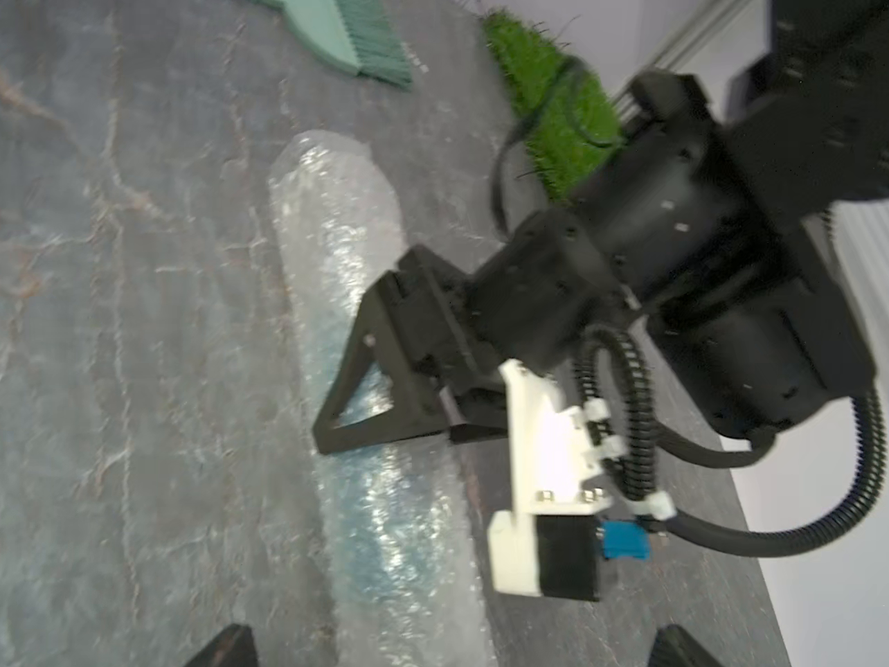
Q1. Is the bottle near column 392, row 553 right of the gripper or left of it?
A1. Left.

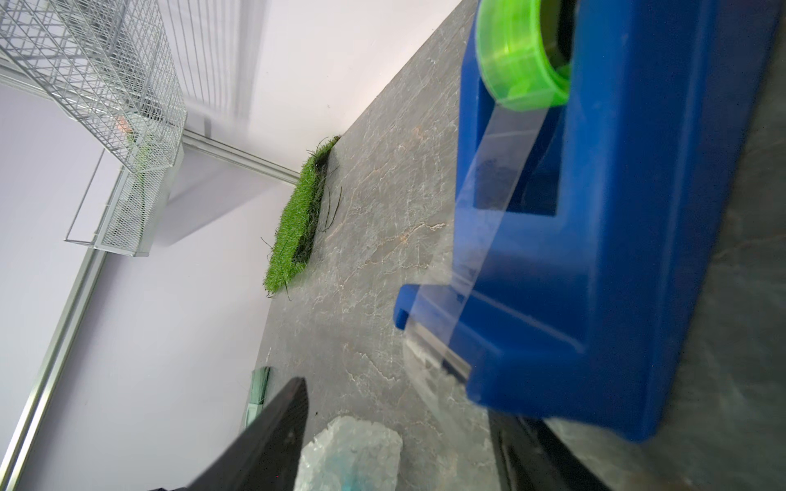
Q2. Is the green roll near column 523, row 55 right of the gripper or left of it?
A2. Right.

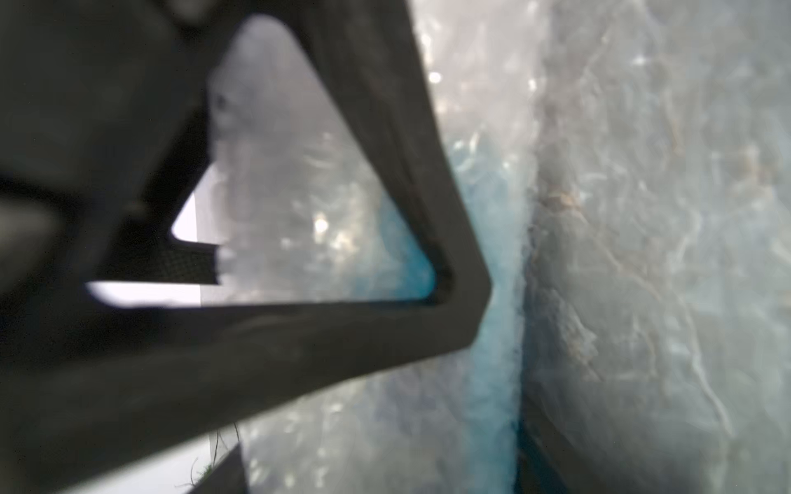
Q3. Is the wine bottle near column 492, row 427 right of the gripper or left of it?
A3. Right.

